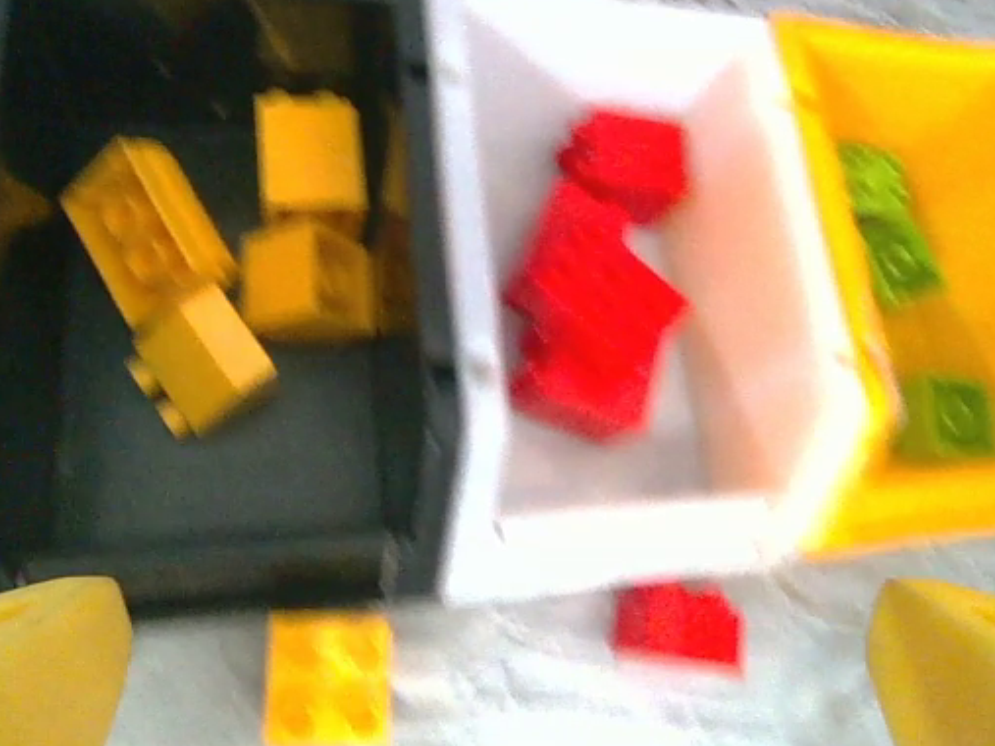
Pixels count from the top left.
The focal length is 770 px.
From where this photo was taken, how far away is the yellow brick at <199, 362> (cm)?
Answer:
23
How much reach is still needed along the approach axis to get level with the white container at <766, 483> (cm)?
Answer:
14
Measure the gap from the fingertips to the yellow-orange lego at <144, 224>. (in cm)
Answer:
19
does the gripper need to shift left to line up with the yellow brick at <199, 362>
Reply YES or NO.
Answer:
YES
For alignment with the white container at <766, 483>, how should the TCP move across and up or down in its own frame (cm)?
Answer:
right by 9 / down by 8
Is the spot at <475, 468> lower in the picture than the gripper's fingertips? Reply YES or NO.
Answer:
NO
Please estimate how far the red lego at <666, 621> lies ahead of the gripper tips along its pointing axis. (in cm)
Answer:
11
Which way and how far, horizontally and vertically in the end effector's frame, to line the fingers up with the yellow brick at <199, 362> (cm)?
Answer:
left by 9 / down by 3
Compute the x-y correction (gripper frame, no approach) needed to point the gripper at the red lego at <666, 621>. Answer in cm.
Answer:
right by 5 / down by 11
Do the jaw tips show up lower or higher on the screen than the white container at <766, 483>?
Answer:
lower
